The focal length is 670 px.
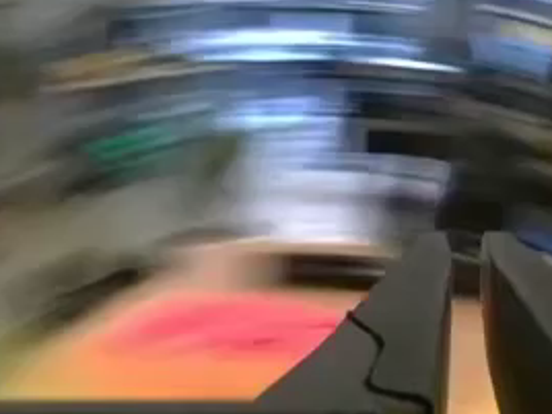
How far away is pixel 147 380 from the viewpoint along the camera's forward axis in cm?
54.2

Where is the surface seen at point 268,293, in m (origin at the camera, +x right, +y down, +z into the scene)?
(-0.004, 0.089, 0.718)

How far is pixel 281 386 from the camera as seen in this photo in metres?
0.06

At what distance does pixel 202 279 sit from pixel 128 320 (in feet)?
0.44

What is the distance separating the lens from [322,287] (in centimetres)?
72.0

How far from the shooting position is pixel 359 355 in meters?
0.07

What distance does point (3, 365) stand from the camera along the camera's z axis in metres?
0.55

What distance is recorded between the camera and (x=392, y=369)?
63 mm

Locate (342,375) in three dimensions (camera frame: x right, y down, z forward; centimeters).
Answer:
(0.6, 1.6, 6.3)

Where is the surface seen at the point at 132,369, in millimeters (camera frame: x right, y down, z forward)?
(-107, 124, 558)

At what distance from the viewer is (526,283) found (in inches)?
3.24

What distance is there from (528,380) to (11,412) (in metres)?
0.06

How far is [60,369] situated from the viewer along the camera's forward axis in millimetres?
547

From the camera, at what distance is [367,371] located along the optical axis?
63 millimetres
